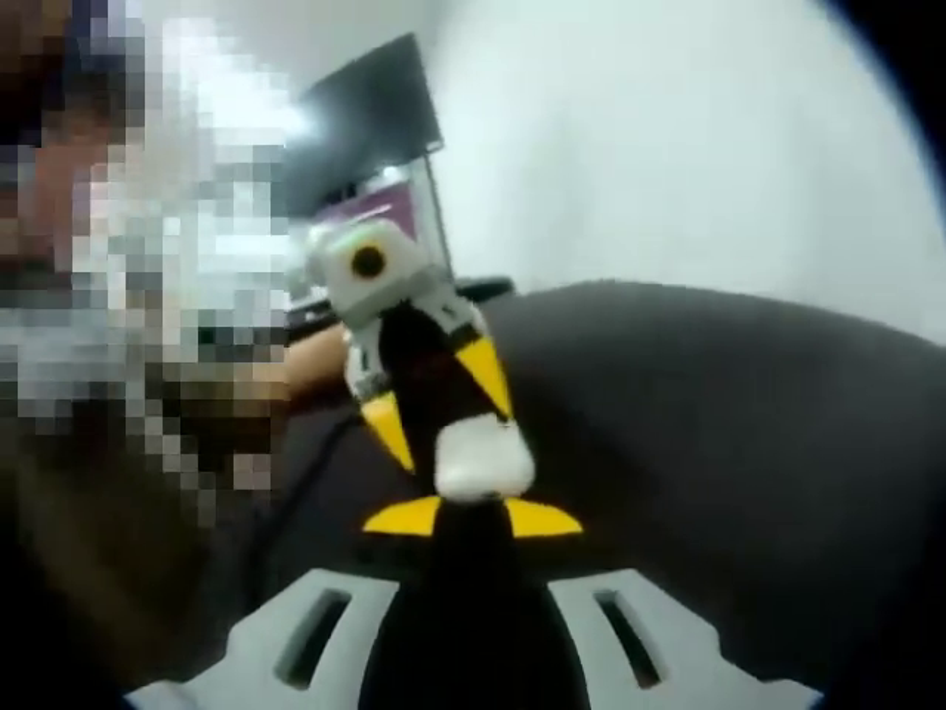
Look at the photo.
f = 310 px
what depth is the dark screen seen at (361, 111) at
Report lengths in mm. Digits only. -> 575
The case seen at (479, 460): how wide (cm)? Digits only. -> 4
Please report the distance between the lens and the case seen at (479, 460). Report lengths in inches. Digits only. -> 5
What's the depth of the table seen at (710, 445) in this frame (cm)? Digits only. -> 12
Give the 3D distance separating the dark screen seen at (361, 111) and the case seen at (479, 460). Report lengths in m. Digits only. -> 0.85
